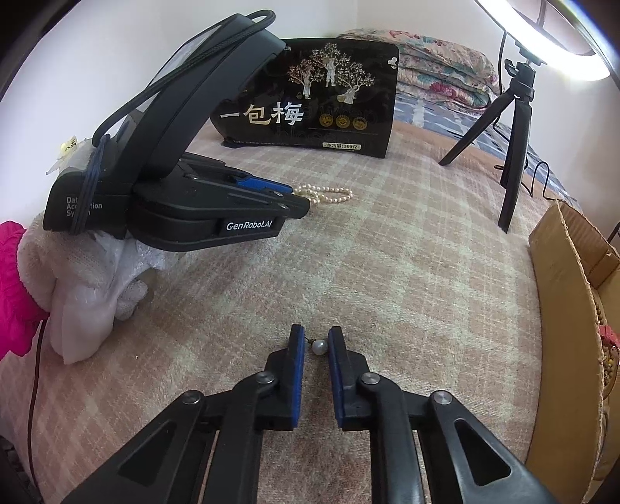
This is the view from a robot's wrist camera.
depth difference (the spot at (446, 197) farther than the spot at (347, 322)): 8.7 cm.
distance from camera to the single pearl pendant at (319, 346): 11.9 cm.
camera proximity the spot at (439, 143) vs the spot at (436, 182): The spot at (436, 182).
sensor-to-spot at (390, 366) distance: 11.5 cm.
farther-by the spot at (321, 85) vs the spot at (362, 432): 12.0 cm.
